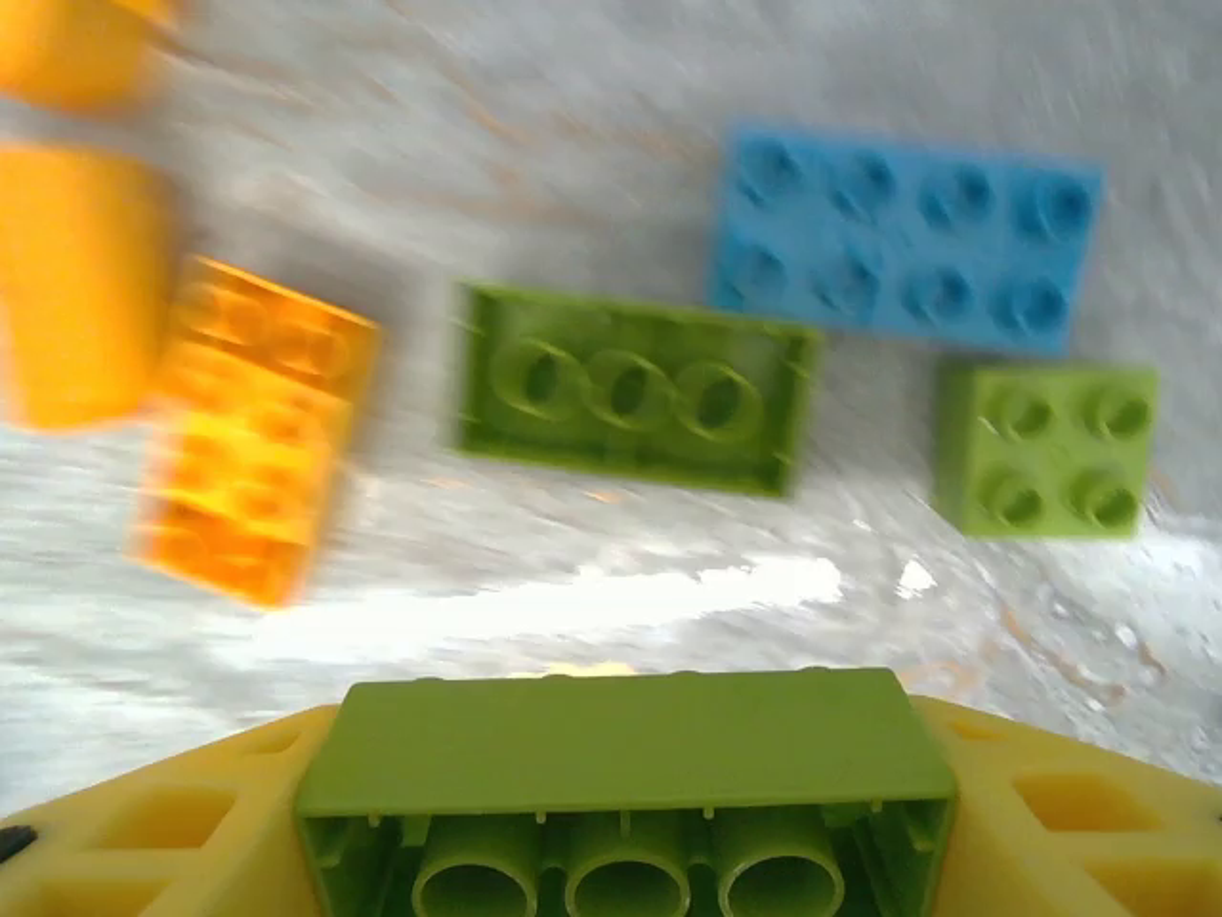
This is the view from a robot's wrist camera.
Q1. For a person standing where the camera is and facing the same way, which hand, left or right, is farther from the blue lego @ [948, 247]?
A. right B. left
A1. B

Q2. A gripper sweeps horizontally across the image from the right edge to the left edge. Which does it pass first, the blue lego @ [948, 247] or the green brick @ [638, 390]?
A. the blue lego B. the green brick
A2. A

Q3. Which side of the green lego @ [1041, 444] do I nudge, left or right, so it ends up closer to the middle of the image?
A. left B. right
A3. B

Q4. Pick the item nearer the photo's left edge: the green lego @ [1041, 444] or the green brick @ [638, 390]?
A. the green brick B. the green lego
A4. A

